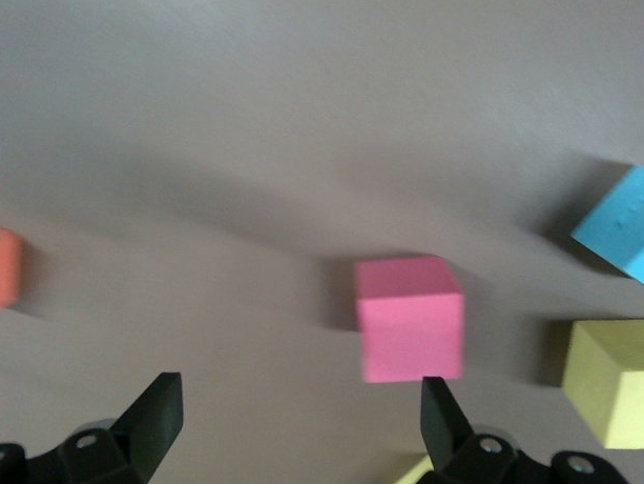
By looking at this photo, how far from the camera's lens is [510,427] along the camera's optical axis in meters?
0.34

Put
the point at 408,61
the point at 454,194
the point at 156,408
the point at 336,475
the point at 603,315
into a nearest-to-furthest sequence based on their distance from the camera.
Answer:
the point at 156,408, the point at 408,61, the point at 454,194, the point at 603,315, the point at 336,475

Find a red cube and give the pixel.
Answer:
[409,317]

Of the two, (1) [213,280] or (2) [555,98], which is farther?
(1) [213,280]

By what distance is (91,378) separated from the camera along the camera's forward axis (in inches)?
13.77

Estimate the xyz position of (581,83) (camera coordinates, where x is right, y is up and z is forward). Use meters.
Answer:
(0.159, 0.097, 0.245)

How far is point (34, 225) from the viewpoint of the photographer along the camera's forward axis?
0.999 feet

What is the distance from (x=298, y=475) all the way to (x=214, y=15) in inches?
14.76

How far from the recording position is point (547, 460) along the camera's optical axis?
34.6 centimetres

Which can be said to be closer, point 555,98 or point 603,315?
point 555,98

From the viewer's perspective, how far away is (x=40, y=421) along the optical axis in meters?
0.37

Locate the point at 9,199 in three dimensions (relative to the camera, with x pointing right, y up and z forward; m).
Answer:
(-0.228, 0.031, 0.299)

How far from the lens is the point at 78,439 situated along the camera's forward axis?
0.10 m

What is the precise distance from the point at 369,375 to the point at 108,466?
0.609 feet

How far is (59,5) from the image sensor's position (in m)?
0.25

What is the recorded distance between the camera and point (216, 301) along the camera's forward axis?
315 mm

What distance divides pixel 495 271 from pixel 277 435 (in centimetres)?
23.0

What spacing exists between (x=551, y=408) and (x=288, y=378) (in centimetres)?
21.7
